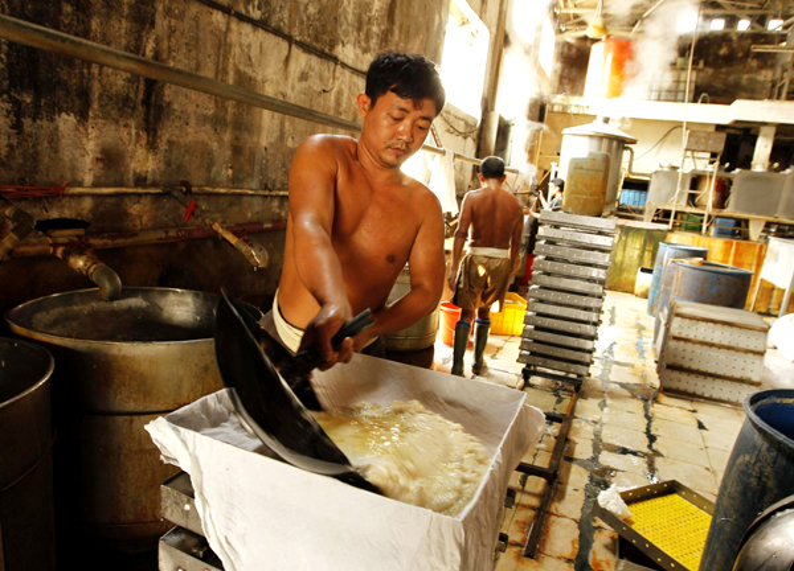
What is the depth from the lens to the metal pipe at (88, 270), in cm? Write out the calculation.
Edges: (60, 246), (117, 298)
Real size across the view ≈ 35.0 cm
Apparent size = √((117 - 60)² + (298 - 246)²) = 77 px
Focal length ≈ 500 px
Depth = focal length · real size / apparent size = 500 · 35.0 / 77 = 227.3 cm
